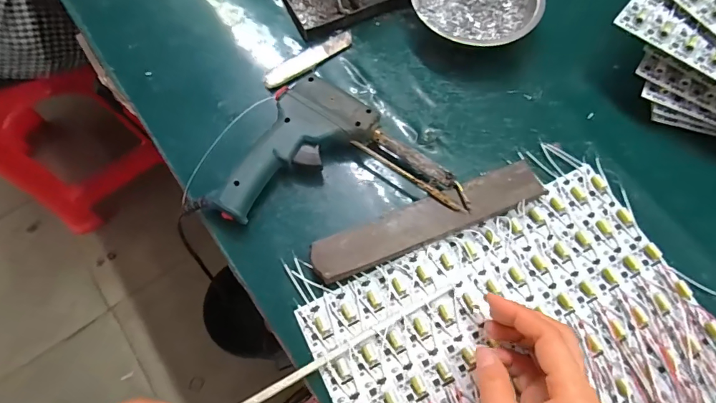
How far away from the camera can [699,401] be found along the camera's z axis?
11.87 inches

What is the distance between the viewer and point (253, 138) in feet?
1.307

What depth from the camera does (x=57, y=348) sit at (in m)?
1.023

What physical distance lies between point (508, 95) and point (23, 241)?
120.5 cm

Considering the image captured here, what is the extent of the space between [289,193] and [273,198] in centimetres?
1.4

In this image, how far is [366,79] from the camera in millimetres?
411

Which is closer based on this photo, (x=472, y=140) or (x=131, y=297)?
(x=472, y=140)

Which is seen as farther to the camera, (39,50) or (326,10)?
(39,50)

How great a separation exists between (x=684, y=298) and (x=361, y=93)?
12.71 inches

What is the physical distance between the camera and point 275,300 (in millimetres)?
333

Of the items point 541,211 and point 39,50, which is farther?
point 39,50

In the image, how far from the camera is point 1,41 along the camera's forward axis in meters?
0.604

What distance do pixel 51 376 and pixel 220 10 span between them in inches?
39.78

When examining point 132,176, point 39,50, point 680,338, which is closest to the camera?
point 680,338

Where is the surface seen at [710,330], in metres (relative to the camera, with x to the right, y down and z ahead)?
(0.274, 0.100, 0.322)

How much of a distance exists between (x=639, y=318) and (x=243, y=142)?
0.366 metres

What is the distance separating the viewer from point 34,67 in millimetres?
653

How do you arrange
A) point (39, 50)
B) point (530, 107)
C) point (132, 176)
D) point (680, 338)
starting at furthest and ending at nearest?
point (132, 176), point (39, 50), point (530, 107), point (680, 338)

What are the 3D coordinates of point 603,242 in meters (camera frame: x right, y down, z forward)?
(0.208, 0.034, 0.351)

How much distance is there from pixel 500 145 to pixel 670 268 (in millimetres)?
170

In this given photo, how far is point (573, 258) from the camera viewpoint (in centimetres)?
34.5

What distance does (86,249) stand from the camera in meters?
1.051

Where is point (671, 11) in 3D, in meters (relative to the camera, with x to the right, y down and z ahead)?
(0.273, -0.164, 0.360)
